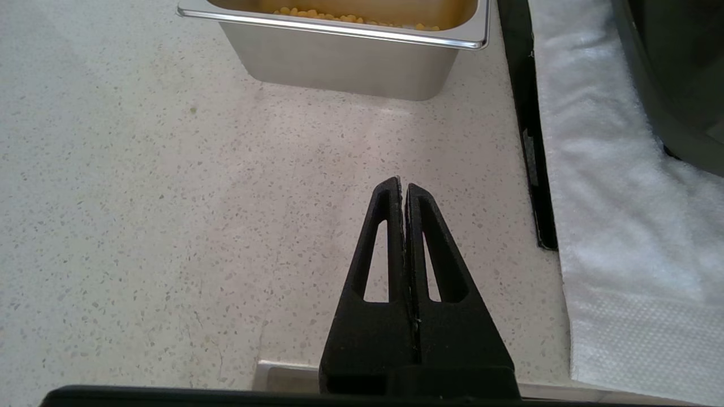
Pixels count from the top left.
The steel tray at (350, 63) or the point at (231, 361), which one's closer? the point at (231, 361)
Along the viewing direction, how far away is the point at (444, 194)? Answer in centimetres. 29.6 centimetres
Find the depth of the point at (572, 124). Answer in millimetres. 326 millimetres
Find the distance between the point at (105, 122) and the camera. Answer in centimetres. 33.4 centimetres
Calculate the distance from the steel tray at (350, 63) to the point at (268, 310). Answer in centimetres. 20.7 centimetres
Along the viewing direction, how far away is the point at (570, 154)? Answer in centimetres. 31.1 centimetres
